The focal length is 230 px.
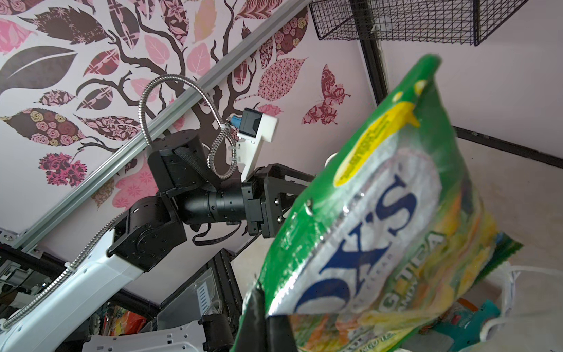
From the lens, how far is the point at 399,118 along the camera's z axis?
68 mm

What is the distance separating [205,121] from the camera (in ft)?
1.93

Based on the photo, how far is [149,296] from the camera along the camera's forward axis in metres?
0.73

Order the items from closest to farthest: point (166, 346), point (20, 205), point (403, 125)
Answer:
point (403, 125) → point (166, 346) → point (20, 205)

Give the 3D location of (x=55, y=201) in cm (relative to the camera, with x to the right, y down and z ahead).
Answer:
(-53.7, 5.7, 50.3)

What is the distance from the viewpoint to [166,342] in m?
0.39

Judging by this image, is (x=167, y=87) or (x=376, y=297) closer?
(x=376, y=297)

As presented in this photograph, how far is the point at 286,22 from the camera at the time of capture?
0.55 meters

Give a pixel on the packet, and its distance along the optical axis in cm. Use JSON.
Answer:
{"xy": [388, 223], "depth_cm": 7.3}

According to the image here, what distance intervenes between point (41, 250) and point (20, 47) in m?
0.43

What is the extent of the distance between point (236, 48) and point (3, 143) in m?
0.52

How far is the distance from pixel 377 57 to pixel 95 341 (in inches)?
35.84

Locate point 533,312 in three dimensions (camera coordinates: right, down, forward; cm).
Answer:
(38.6, 19.6, 39.1)

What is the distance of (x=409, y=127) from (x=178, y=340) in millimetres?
495

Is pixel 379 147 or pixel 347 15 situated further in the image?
pixel 347 15

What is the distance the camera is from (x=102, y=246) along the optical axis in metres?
0.28

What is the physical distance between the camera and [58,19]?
1.269 feet

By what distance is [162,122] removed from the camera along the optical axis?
0.52 metres
